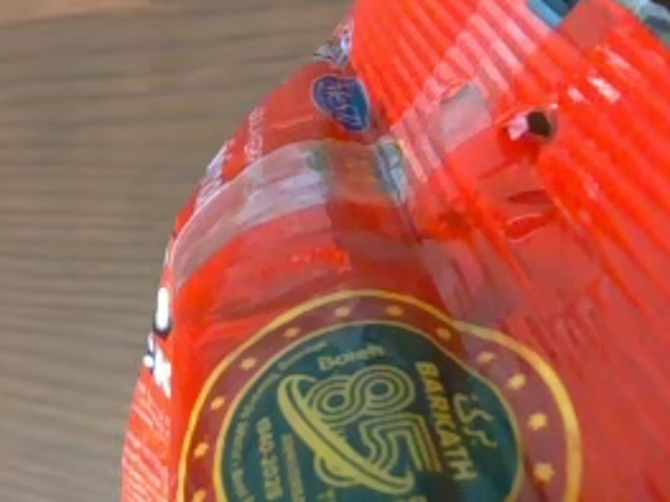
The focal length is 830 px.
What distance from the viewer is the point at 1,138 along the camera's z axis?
20.6 centimetres

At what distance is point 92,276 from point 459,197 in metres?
0.119

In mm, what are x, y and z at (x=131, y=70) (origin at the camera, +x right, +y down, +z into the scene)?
(-47, -41, 189)

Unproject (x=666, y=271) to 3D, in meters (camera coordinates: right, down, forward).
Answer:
(0.031, 0.002, 0.078)

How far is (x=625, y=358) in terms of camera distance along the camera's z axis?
77mm

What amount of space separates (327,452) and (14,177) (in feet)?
0.519

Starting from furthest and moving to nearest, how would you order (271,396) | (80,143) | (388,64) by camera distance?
(80,143) → (388,64) → (271,396)

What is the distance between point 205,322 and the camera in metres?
0.088

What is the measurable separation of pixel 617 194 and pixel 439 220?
0.020 m

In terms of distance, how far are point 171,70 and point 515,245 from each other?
0.118 m

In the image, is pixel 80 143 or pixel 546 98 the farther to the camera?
pixel 80 143

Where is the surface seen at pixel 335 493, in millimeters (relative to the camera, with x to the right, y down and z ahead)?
(0, 20, 68)

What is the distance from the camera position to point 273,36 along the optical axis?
17.3cm

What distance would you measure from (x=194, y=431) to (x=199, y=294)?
19mm

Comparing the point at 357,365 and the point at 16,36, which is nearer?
the point at 357,365

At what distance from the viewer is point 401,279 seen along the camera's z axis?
8.7 cm

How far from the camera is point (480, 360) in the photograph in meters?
0.081

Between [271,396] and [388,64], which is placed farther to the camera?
[388,64]

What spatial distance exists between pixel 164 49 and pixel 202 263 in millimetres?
103

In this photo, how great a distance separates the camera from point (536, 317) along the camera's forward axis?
3.26 inches

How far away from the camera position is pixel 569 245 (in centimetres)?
8.5

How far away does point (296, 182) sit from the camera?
10.0 centimetres

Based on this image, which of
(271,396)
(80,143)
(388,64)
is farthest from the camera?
(80,143)
